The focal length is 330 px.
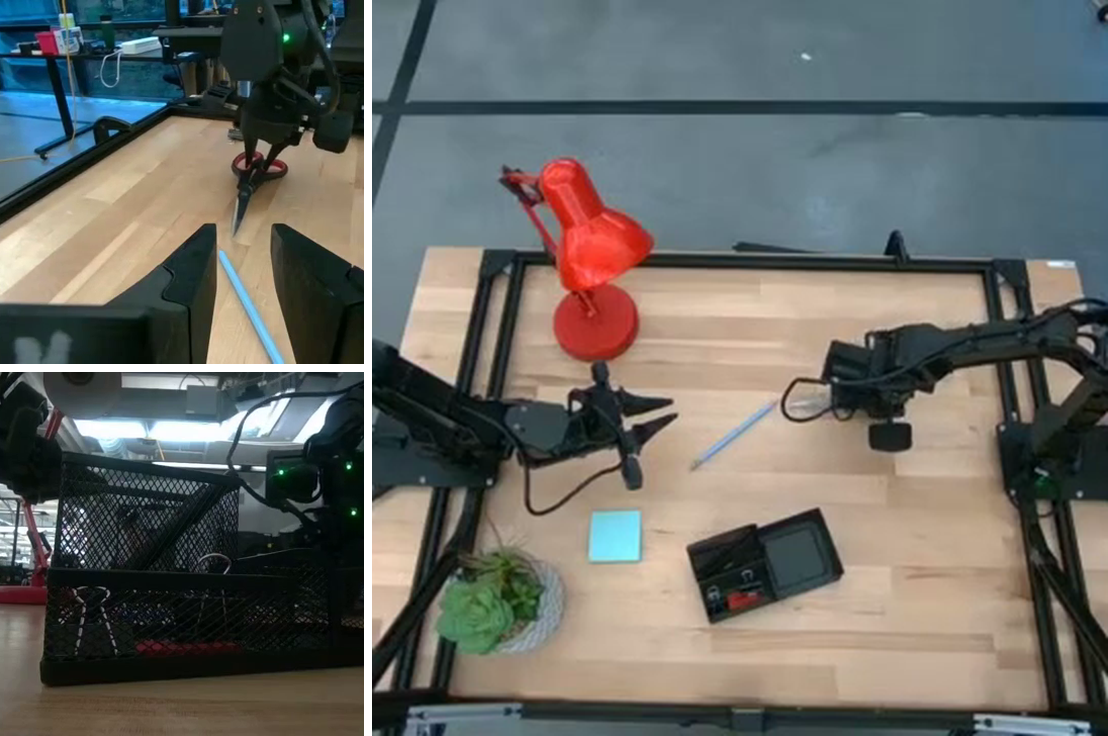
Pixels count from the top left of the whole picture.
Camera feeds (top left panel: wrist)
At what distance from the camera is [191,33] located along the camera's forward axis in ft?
3.256

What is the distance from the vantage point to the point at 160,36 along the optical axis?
105.1cm

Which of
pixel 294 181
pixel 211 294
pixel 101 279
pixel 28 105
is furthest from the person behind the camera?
pixel 28 105

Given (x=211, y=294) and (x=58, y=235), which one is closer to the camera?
(x=211, y=294)

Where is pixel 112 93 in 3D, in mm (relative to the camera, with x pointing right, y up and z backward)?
(-806, 1037, -3920)

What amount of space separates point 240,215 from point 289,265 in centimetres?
28.9

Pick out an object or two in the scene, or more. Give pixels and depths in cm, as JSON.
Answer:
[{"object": "scissors", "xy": [249, 192], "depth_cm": 39.8}]

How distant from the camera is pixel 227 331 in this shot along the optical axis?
0.242m

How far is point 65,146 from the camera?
9.724 ft

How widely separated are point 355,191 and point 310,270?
384 millimetres

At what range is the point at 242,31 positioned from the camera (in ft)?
0.953

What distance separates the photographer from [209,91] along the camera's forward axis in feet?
1.332

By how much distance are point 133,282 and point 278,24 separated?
256mm

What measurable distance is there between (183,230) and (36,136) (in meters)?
3.215

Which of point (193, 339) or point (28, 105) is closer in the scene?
point (193, 339)

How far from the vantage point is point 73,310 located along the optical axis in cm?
3.7

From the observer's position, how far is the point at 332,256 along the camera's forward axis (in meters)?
0.077

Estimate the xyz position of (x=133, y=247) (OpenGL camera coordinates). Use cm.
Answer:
(-5.0, -6.7, -33.9)
